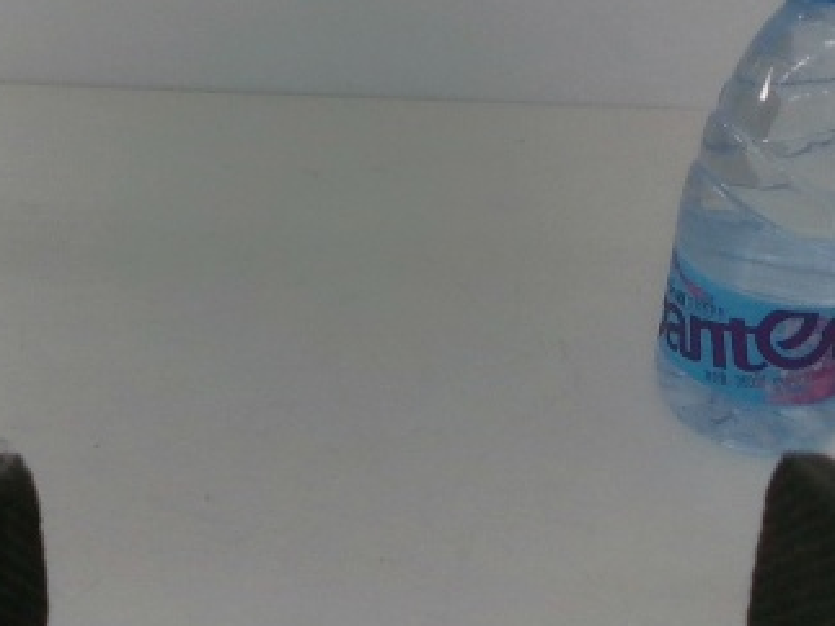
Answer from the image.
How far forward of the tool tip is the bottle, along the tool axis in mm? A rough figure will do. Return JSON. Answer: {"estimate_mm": 232}
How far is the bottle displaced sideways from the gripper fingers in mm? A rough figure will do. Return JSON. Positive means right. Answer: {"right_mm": 129}
